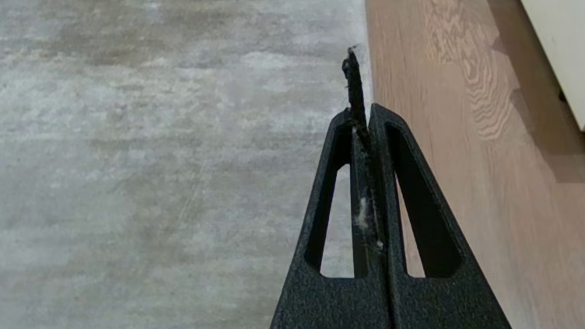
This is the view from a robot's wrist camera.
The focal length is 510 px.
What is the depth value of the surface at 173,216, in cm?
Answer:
Close to 119.6 cm.
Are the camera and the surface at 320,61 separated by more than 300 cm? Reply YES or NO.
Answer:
NO
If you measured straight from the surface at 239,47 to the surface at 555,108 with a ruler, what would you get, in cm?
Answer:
I get 94.6 cm.
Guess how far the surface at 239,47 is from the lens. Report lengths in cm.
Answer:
That's 157.4 cm.
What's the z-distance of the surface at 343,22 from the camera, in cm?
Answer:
The camera is 162.7 cm from the surface at 343,22.
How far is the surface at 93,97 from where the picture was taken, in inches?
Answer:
I'd say 57.6 in.
